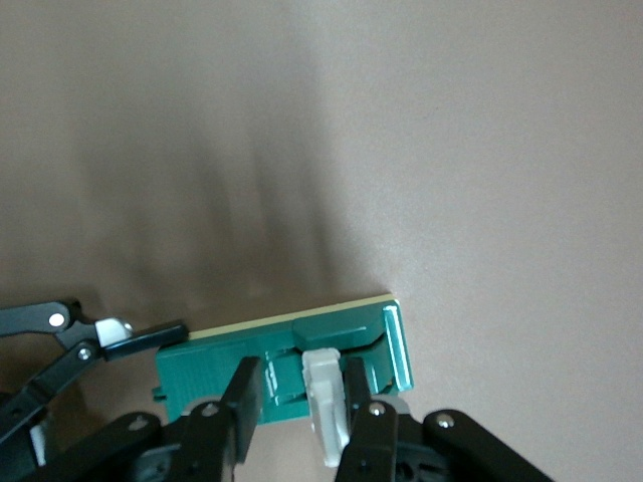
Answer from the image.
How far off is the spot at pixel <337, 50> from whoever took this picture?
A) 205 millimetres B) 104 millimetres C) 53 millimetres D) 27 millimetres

A

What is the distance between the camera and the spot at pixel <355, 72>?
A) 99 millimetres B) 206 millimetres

B

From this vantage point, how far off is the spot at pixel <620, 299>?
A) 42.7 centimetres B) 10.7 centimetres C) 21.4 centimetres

C

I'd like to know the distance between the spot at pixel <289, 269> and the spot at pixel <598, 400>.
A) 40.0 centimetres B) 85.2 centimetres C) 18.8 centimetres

C

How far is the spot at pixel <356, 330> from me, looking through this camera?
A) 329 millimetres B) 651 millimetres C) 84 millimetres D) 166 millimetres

D

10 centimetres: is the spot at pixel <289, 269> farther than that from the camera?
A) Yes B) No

A

